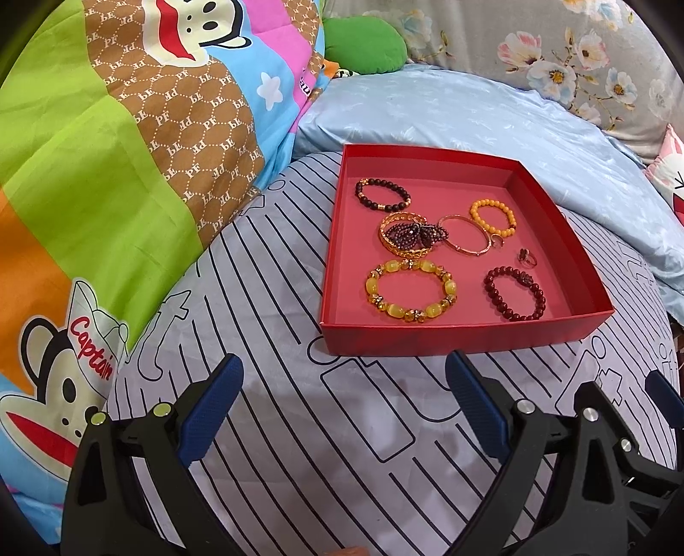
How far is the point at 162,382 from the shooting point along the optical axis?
0.557 ft

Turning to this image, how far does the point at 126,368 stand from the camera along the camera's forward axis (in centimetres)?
17.6

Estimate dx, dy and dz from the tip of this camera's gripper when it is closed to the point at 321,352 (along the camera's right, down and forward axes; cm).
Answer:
(-1.5, 1.9, 5.6)

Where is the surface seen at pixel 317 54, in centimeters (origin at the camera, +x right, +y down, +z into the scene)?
(-5.7, -52.9, 45.5)

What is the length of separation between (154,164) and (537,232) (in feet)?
1.43

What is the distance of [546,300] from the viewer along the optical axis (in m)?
0.20

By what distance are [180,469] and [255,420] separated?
0.13m

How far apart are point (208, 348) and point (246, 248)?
111 millimetres

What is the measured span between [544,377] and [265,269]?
0.26 m

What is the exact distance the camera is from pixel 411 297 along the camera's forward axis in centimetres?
21.0

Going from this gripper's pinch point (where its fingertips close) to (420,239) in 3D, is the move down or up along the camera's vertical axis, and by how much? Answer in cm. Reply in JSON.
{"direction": "up", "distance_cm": 7.1}

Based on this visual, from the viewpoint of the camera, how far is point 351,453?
0.14m

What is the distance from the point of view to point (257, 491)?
125 millimetres

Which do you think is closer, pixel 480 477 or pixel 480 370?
pixel 480 477

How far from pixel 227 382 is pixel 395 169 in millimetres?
303

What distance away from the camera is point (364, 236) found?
25.7cm

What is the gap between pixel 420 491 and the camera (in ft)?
0.40

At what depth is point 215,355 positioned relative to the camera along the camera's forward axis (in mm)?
186

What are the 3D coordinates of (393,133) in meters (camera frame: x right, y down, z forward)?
(0.077, -0.215, 0.343)

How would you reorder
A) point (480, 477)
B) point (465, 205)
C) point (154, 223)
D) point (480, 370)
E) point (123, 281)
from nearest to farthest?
point (480, 477) → point (480, 370) → point (123, 281) → point (154, 223) → point (465, 205)

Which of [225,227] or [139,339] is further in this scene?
[225,227]

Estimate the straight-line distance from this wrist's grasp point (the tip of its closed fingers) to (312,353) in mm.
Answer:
63

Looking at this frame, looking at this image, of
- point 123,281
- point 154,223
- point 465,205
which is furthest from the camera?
point 465,205

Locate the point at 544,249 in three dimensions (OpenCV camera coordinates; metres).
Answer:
(0.230, -0.033, 0.232)

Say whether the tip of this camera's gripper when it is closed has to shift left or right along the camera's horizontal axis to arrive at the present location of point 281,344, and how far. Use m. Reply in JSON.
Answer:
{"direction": "left", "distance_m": 0.046}

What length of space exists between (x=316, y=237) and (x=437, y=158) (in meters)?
0.19

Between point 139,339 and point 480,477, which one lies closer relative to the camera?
point 480,477
